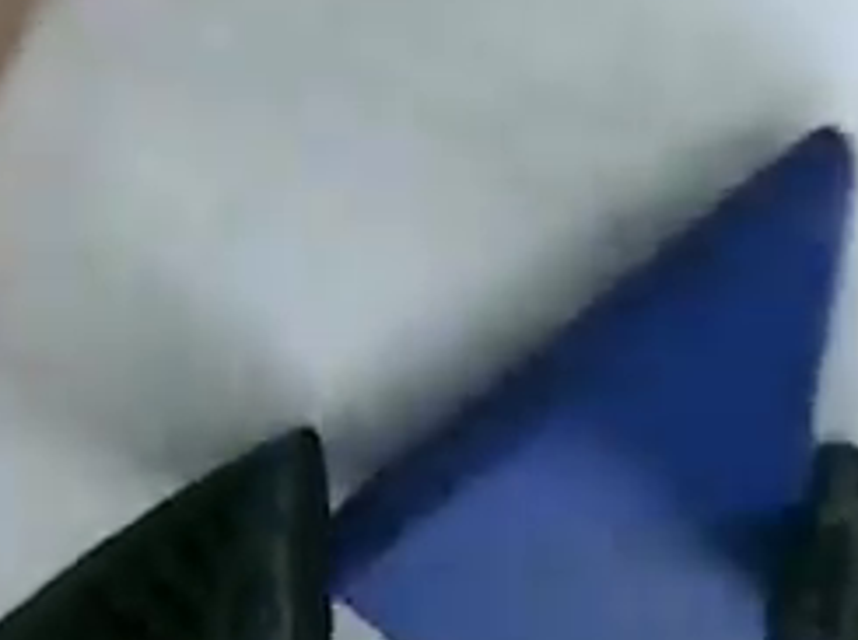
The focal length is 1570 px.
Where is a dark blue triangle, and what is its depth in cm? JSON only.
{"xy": [558, 554], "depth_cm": 11.2}
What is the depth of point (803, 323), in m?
0.104
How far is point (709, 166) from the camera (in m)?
0.104
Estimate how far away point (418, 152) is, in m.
0.104
